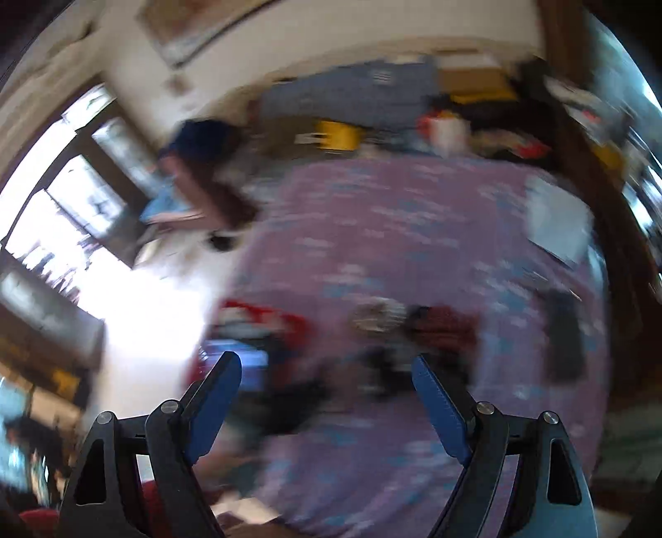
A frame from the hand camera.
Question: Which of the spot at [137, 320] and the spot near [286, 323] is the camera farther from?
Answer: The spot at [137, 320].

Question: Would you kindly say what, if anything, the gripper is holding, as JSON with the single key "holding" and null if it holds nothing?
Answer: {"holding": null}

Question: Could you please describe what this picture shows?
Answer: A blurry wide-angle view of a cluttered room shows a bed with a purple patterned cover and various items scattered on it, a bright doorway or window on the left, and two open gripper fingers with blue pads in the foreground.

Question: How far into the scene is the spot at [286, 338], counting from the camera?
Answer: 46.4 centimeters.

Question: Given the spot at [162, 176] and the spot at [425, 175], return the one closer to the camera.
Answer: The spot at [425, 175].

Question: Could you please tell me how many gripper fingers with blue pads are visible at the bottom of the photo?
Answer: Two gripper fingers

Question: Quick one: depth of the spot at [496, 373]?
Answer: 31.6 centimeters.

